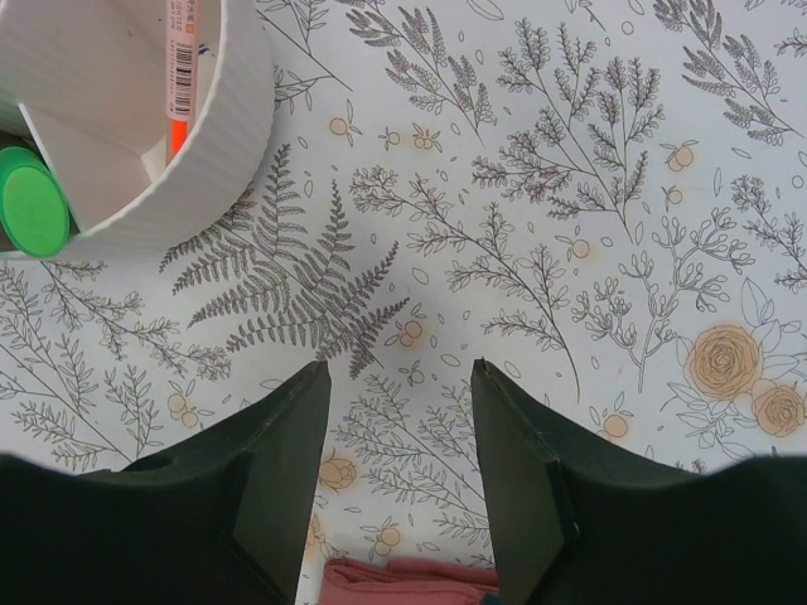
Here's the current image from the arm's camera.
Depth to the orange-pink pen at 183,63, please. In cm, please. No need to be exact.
approximately 16 centimeters
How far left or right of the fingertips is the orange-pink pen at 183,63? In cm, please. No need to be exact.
left 7 centimeters
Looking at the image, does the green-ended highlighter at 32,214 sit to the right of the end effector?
no
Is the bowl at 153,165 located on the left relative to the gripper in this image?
yes
